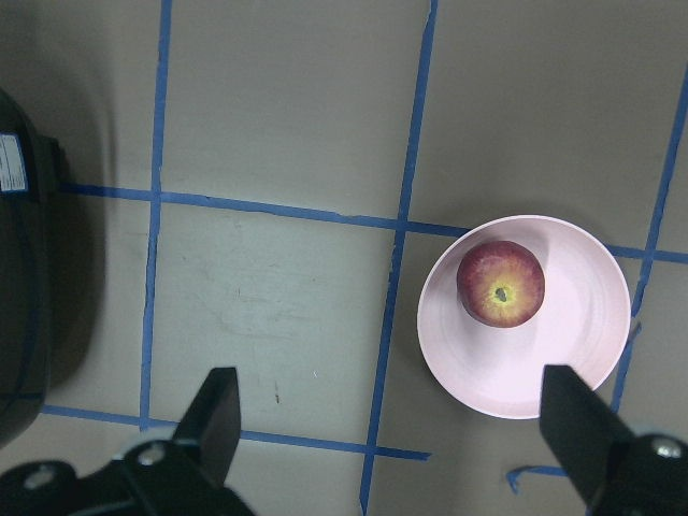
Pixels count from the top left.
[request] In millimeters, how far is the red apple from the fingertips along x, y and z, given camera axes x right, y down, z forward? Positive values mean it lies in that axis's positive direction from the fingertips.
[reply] (112, -19, 262)
